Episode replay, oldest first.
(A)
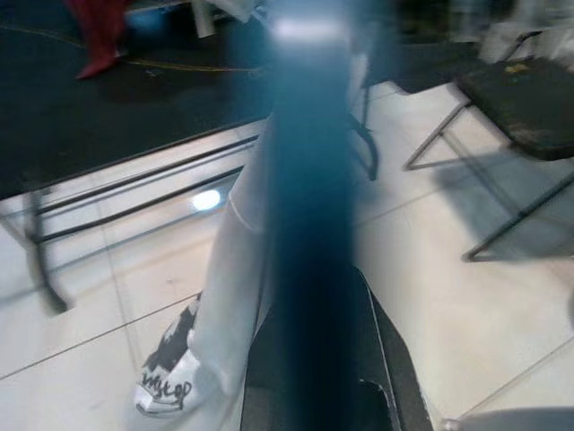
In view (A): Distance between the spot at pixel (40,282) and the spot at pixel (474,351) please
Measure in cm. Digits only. 105.7
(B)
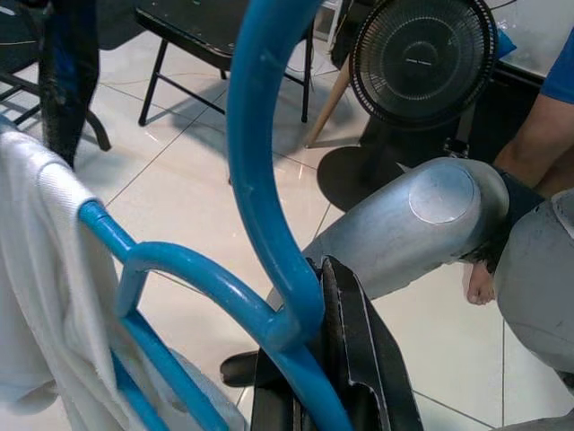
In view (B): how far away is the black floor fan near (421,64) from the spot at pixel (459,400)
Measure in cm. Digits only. 78.2
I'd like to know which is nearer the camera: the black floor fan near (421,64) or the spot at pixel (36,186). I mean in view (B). spot at pixel (36,186)
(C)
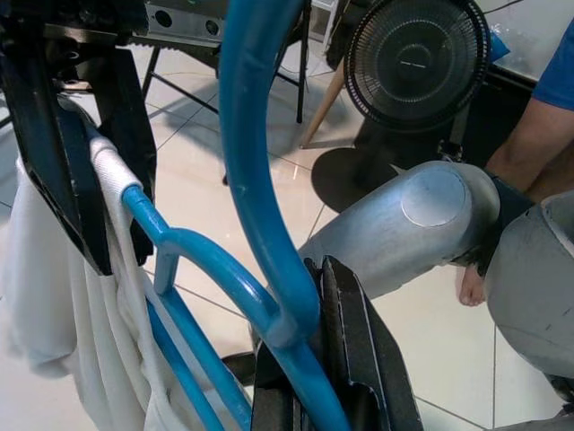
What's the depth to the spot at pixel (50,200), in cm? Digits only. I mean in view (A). 106.7
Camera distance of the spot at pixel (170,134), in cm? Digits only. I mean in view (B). 107.3
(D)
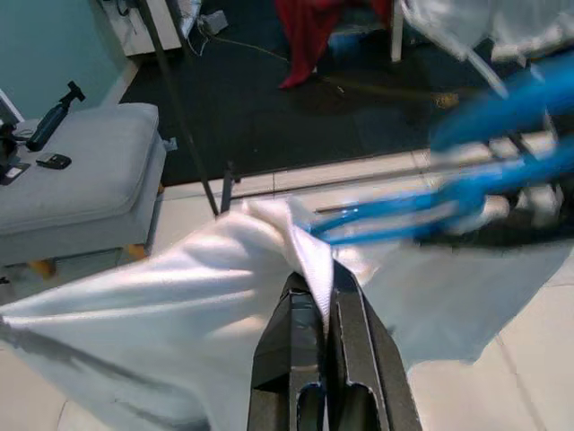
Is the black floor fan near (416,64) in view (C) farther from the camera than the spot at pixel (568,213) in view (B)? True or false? True
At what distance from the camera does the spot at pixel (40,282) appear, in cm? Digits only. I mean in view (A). 90.2
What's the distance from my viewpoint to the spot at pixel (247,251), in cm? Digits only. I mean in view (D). 11.2
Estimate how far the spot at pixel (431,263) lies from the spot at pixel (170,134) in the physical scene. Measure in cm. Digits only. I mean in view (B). 95.7
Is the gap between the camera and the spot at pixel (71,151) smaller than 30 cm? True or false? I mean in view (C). True
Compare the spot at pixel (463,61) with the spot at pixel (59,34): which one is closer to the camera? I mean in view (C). spot at pixel (59,34)
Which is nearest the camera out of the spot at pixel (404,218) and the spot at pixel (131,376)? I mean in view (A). spot at pixel (131,376)
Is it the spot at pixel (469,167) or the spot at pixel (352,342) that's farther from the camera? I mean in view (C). spot at pixel (469,167)
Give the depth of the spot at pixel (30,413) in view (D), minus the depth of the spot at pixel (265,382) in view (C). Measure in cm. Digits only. 76.3
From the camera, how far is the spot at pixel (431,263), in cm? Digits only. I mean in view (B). 28.5
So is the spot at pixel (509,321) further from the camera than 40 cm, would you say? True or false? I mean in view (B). False
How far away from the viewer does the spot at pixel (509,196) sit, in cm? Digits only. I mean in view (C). 26.9
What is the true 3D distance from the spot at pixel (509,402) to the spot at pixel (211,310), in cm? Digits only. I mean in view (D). 87.0
